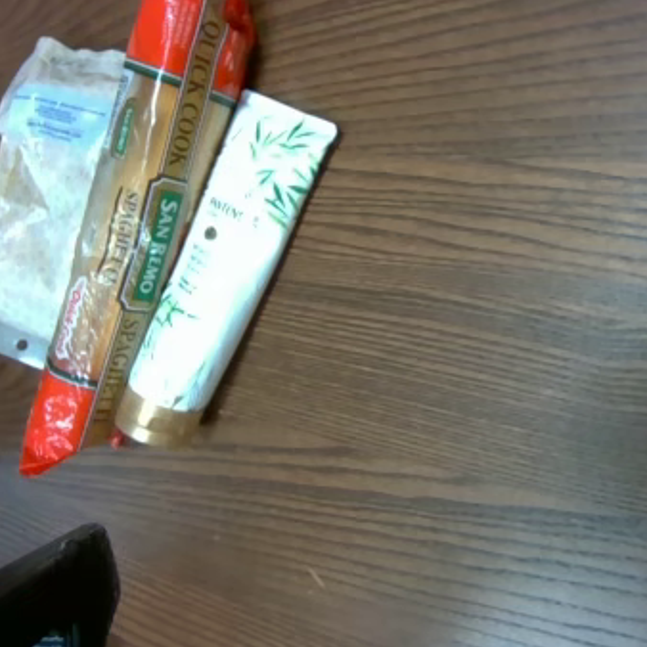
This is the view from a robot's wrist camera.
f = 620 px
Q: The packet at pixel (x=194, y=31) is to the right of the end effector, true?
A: nope
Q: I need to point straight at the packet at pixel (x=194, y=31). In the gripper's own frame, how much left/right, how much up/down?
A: left: 11.6 centimetres / up: 8.1 centimetres
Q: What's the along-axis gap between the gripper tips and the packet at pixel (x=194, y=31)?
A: 28.8 centimetres
